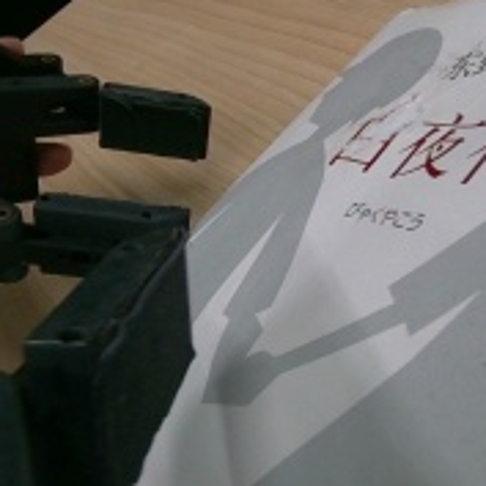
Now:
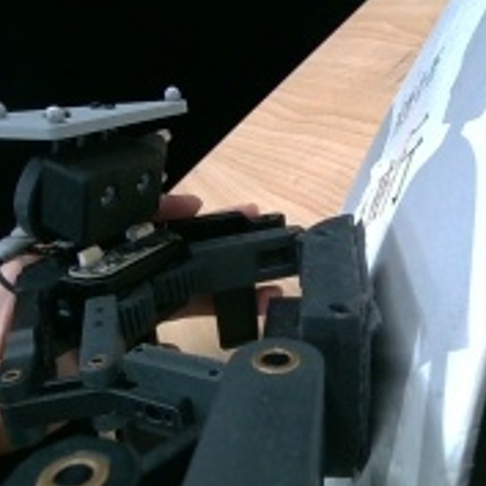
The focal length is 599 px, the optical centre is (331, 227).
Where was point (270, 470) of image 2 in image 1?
on the gripper
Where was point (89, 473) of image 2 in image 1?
on the gripper
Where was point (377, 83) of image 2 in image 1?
out of view
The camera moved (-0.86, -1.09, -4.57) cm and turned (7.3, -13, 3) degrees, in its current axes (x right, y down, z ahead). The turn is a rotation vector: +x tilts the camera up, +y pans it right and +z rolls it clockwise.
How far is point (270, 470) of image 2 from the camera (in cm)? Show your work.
Match in image 1: it moves with the camera, so can't triangulate
Estimated depth ≈ 5.3 cm
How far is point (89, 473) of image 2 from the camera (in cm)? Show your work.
Match in image 1: it moves with the camera, so can't triangulate
Estimated depth ≈ 5.5 cm
